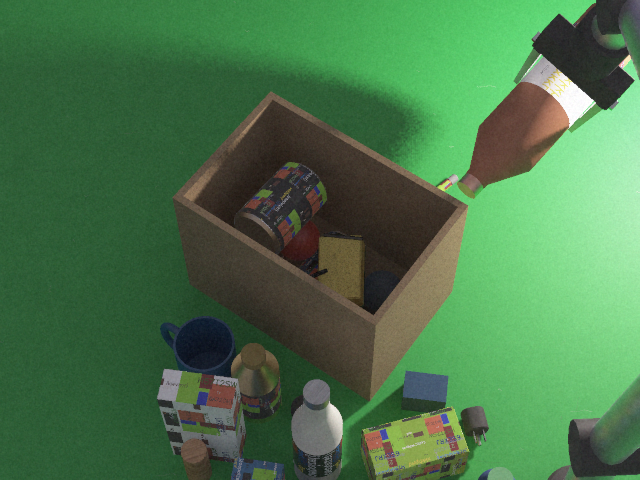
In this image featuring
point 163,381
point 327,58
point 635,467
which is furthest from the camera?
point 327,58

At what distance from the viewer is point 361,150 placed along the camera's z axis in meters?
1.496

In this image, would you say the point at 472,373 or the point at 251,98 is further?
the point at 251,98

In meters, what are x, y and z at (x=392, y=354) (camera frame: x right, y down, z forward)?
(0.092, 0.146, 1.528)

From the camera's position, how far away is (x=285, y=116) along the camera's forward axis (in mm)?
1548

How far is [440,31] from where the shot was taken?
1.879 m

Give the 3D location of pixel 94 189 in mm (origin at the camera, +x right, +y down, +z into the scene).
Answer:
(-326, -73, 1730)

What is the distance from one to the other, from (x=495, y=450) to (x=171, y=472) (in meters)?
0.412

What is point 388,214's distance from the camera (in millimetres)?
1572

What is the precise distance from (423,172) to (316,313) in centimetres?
38.0

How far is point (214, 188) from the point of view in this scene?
5.016ft

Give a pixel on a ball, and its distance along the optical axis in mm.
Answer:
(379,288), 1580 mm

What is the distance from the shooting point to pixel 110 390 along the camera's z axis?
61.78 inches

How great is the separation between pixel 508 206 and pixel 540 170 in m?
0.081

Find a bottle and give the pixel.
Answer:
[258, 383]

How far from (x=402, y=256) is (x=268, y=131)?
0.823 feet

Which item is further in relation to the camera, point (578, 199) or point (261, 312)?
point (578, 199)

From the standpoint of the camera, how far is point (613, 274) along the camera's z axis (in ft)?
5.431

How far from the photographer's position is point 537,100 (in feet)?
4.986
